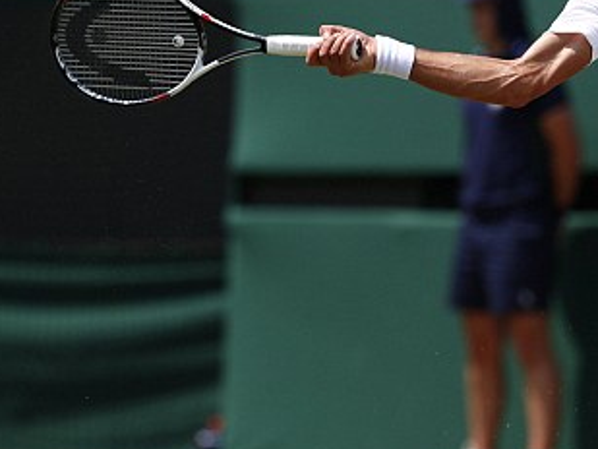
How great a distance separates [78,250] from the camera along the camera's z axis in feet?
90.2

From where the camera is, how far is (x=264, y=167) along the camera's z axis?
25.8 m

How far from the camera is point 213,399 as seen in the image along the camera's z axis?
26.9 metres

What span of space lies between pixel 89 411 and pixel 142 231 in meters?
2.11

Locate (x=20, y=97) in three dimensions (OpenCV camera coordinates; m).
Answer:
(-1.50, -0.68, 29.63)

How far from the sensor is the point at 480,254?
23680 millimetres

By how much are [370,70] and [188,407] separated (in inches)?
512

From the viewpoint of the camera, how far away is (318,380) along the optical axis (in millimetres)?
25478

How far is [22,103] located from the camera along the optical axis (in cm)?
2963

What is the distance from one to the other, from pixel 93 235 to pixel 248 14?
3.73 m

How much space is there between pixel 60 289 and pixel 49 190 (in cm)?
213

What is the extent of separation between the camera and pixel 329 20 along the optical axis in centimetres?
2529

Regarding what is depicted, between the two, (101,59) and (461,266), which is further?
(461,266)

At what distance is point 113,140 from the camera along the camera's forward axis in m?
29.3

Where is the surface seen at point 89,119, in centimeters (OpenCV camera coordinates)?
(-111, -56, 2916)

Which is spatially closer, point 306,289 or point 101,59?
point 101,59

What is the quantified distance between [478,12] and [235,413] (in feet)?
10.8

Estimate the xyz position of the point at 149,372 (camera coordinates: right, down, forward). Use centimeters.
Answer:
(-73, 73, 2698)

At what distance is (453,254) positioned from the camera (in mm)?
24604

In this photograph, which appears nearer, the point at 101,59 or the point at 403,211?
the point at 101,59

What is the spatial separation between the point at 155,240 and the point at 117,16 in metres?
13.7
